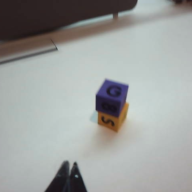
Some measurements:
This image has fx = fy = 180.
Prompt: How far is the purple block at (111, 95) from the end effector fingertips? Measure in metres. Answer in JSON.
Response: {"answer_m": 0.257}

